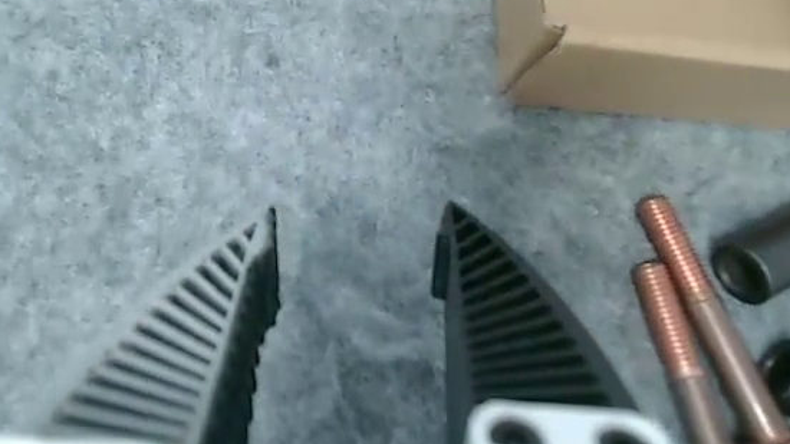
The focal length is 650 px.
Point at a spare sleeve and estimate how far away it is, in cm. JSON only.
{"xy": [764, 256], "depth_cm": 17.0}
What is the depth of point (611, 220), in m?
0.180
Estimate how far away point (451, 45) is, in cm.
19.5
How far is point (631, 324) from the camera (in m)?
0.170
